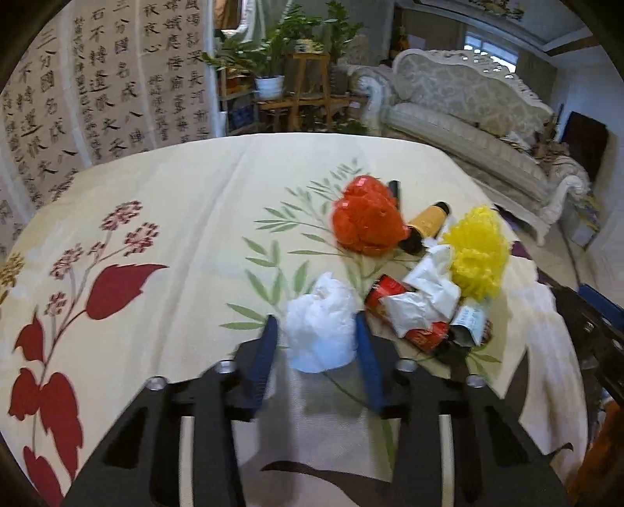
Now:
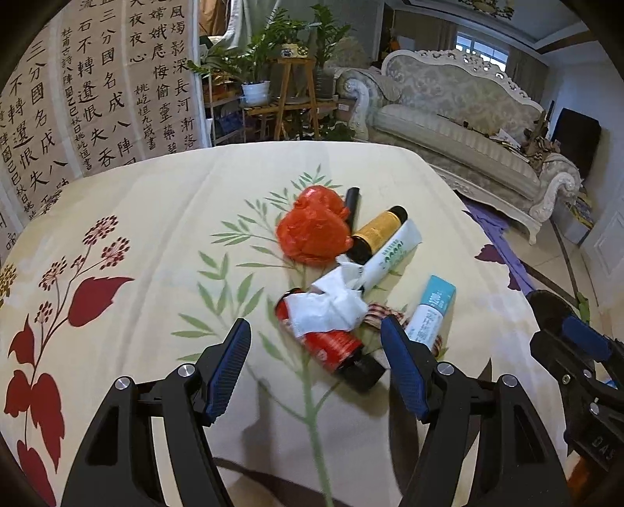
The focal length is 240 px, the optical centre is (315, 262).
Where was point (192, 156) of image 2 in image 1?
[219, 144]
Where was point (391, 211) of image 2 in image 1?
[437, 205]
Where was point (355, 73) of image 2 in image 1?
[368, 71]
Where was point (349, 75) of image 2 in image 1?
[362, 73]
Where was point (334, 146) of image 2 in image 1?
[364, 140]
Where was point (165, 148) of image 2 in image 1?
[178, 139]
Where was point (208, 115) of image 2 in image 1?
[221, 108]
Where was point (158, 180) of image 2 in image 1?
[185, 166]
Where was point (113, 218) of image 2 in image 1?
[136, 203]
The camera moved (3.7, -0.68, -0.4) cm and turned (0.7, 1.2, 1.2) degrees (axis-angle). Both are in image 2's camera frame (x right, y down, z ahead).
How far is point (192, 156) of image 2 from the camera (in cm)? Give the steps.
Match in image 1: (219, 144)
Lens distortion: too large to triangulate
Estimated depth ≈ 31.4 cm
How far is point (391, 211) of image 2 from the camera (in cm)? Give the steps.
Match in image 1: (437, 205)
Lens distortion: too large to triangulate
Estimated depth ≈ 20.4 cm
